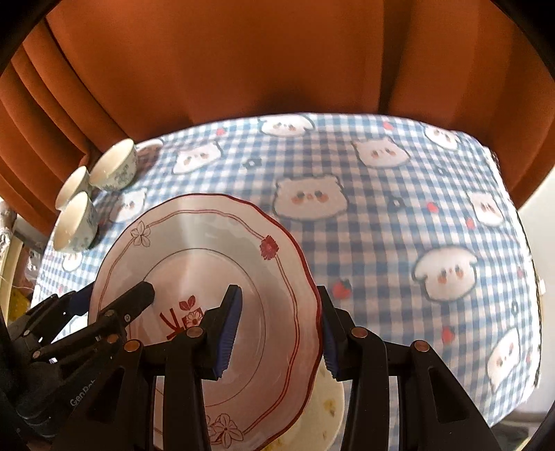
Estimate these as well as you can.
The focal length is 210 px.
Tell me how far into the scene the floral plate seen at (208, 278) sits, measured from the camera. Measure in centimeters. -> 14.0 cm
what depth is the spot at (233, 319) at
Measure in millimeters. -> 97 mm
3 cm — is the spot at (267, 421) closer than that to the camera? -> no
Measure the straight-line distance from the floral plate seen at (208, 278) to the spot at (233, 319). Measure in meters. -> 0.051 m
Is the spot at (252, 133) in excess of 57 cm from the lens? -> no
